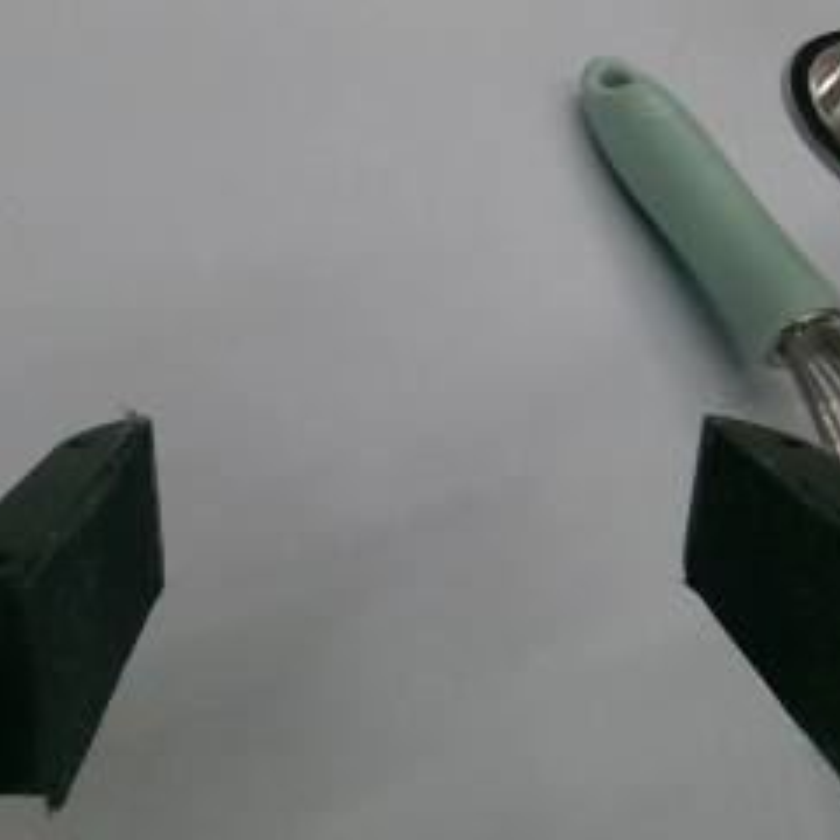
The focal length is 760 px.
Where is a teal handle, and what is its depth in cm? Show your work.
Pixel: (764, 288)
Edge pixels: (665, 236), (736, 178)
Span in the image = sqrt((736 - 665)**2 + (236 - 178)**2) = 92 px
Physical span ~ 2.2 cm
Distance = focal length * physical span / span in the image = 760 * 2.2 / 92 = 18.2 cm
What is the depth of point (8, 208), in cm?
19.2
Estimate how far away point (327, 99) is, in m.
0.235
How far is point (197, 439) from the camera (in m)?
0.160
